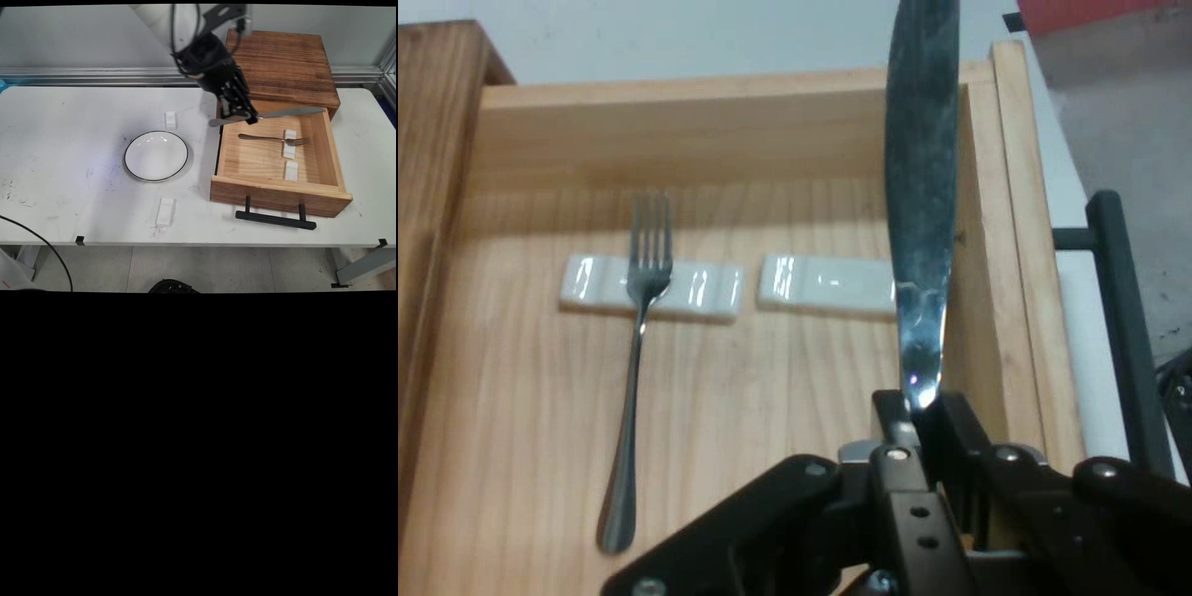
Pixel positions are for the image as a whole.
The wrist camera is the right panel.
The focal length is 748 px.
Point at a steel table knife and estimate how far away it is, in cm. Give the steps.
Pixel: (922, 186)
Endpoints: (887, 204), (955, 205)
Apparent size = sqrt((955 - 887)^2 + (205 - 204)^2) = 68 px
True size: about 1.6 cm
Depth = focal length * true size / apparent size = 748 * 1.6 / 68 = 17.6 cm
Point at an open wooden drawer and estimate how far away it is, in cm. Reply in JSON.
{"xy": [1005, 249], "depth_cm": 37.8}
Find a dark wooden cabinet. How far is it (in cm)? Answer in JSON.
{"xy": [430, 151], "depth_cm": 42.2}
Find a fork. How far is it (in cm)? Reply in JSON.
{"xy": [636, 373], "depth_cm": 46.3}
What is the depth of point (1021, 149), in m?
0.400
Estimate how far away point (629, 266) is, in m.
0.480
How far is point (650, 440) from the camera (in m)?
0.448
